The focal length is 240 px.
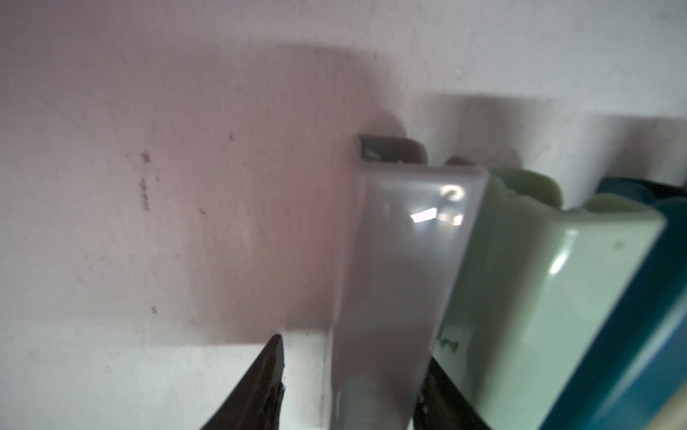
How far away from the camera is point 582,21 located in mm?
65

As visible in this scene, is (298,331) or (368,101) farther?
(298,331)

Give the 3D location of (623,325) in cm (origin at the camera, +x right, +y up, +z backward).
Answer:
(8.9, -3.3, -7.9)

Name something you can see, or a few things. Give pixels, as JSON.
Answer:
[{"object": "end grey pruning pliers", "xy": [400, 279]}]

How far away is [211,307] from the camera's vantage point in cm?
9.3

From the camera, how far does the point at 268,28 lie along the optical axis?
61mm

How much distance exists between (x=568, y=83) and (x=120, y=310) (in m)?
0.16

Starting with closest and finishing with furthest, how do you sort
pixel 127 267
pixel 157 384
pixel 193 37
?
pixel 193 37, pixel 127 267, pixel 157 384

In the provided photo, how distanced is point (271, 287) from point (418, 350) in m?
0.06

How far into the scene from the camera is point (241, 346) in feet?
0.33

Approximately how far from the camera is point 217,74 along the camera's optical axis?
64 millimetres

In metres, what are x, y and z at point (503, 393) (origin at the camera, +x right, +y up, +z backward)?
(0.048, -0.050, -0.074)

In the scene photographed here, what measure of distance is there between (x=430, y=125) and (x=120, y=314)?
4.94 inches

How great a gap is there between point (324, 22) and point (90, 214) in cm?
8.8

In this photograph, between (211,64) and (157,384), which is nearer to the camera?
(211,64)

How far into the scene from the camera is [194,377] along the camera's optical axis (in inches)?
4.16

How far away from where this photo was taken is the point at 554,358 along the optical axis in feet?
0.23

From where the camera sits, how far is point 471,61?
6.7cm
